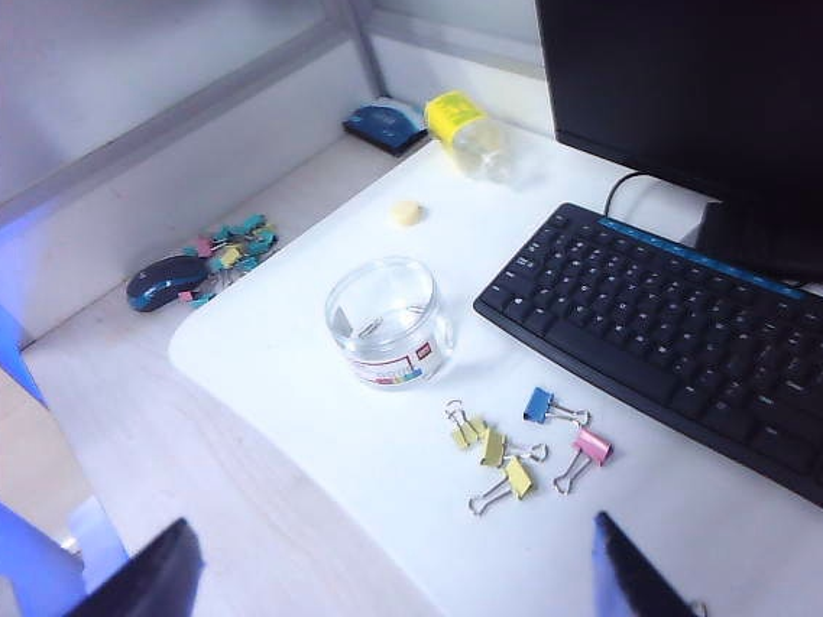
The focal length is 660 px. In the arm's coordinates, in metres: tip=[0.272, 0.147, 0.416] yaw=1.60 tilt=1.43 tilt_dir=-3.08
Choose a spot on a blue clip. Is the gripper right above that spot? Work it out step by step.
Blue clip: pixel (541, 403)
Spot straight below the gripper: below the image
Error right in the image ~ 0.001 m
Error up in the image ~ 0.278 m
Image right, in the arm's axes = (cos(yaw), sin(yaw)) = (cos(1.60), sin(1.60)) = (-0.029, 1.000)
Image up, in the arm's axes = (-sin(yaw), cos(yaw)) = (-1.000, -0.029)
Move = error right * image right + error up * image up = 0.001 * (-0.029, 1.000) + 0.278 * (-1.000, -0.029) = (-0.278, -0.007) m
New position = tip + move = (0.272, 0.147) + (-0.278, -0.007) = (-0.006, 0.140) m
Distance to move = sqrt((-0.278)**2 + (-0.007)**2) = 0.278 m
Lined up (within 0.02 m)? 0.278 >= 0.02, so no
